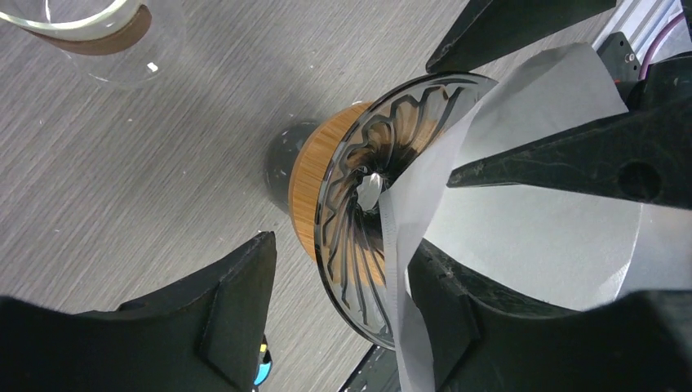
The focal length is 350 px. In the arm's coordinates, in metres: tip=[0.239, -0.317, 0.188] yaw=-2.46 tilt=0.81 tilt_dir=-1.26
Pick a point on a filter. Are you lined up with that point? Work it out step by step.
Filter: pixel (531, 204)
Where the gripper would land if lowered straight down: (339, 240)
Gap right in the picture ≈ 0.061 m
Gap up in the picture ≈ 0.018 m
Picture right, in the arm's axes = (cos(yaw), sin(yaw)) = (cos(-2.46), sin(-2.46)) = (-0.777, -0.630)
Picture up, in the arm's axes = (-sin(yaw), cos(yaw)) = (0.630, -0.777)
Move = gap right * picture right + gap up * picture up = 0.061 * (-0.777, -0.630) + 0.018 * (0.630, -0.777) = (-0.036, -0.052) m
Goal = tip + move = (0.239, -0.317) + (-0.036, -0.052) = (0.203, -0.369) m
Distance to move = sqrt((-0.036)^2 + (-0.052)^2) = 0.063 m
Lined up (within 0.02 m)? 0.063 >= 0.02, so no
